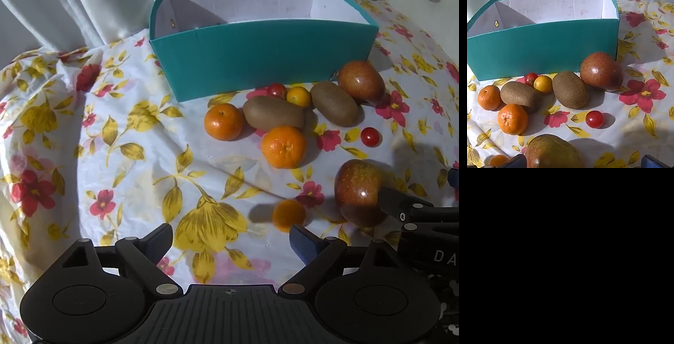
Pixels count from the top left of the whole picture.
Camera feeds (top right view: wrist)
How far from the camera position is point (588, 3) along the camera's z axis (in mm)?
418

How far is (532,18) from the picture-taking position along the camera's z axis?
1.480ft

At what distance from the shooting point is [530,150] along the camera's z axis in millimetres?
174

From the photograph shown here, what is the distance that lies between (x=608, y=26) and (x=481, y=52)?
0.717 ft

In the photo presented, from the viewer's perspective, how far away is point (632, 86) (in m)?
0.292

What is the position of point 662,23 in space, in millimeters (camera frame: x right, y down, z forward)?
(256, -184, 434)

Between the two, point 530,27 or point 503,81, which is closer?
point 530,27

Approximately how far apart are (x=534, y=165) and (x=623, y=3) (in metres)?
0.542

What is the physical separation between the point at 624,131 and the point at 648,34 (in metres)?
0.275

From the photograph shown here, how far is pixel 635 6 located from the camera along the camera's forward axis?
1.659 ft

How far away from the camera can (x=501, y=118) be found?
0.234 metres

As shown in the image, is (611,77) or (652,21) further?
(652,21)

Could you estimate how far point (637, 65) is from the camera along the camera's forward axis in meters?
0.323

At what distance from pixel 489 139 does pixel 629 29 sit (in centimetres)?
38.7

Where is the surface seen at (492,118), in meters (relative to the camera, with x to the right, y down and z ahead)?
(-0.135, 0.054, 0.277)

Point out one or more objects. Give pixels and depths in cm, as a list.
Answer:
- teal box (538, 49): 28.2 cm
- reddish-green apple (555, 162): 16.1 cm

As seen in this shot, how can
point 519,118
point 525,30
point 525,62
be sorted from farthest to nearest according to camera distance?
point 525,62, point 525,30, point 519,118

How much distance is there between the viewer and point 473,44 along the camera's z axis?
0.269 meters
